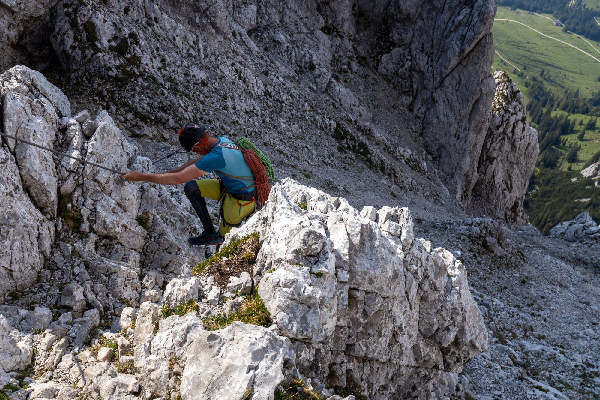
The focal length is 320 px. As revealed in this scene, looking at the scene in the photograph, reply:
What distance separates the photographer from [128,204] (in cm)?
1256

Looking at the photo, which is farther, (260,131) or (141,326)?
(260,131)

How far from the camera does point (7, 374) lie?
588cm

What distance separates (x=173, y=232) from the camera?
44.0ft

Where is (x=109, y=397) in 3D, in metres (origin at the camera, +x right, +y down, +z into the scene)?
(-3.29, 3.42, 5.51)

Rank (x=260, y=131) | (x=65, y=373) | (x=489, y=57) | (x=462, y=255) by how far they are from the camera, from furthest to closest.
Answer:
(x=489, y=57), (x=260, y=131), (x=462, y=255), (x=65, y=373)

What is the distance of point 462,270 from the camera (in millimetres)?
12141

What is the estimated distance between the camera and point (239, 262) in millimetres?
8109

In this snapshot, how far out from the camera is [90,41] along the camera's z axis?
28156 mm

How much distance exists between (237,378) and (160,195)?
1113 cm

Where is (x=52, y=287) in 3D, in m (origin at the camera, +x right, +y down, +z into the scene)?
(-6.92, 2.45, 8.88)

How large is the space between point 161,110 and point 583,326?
41.5 m

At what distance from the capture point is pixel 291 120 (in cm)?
4434

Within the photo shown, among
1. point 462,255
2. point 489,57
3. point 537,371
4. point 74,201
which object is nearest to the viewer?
point 74,201

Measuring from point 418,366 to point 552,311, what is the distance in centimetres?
2435

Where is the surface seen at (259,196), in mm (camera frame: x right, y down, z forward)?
(-1254, -103, 9883)

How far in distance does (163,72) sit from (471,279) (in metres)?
36.7

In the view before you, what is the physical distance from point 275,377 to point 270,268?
248 centimetres

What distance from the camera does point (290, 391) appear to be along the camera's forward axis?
538cm

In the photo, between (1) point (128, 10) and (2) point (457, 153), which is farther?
(2) point (457, 153)

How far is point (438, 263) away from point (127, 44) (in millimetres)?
33650

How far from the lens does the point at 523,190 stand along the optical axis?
238 feet
